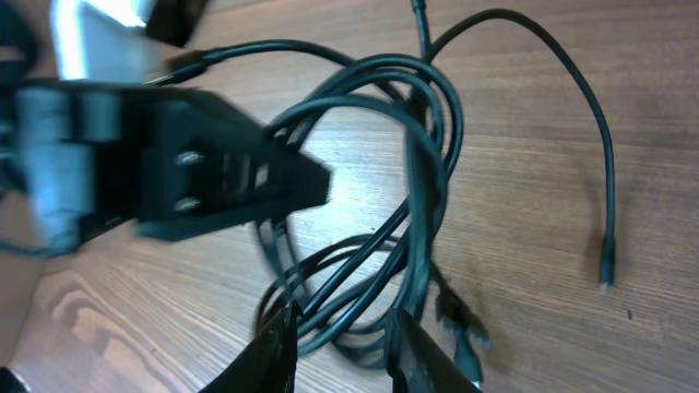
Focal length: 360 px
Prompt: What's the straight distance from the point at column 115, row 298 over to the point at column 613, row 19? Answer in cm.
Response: 79 cm.

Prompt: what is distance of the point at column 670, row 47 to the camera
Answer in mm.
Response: 300 mm.

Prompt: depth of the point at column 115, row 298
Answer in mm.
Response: 615 mm.

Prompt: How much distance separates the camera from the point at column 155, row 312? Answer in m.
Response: 0.55 m.

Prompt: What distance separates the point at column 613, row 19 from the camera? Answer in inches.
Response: 13 in.

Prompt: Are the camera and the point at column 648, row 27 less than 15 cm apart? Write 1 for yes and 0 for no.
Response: 0

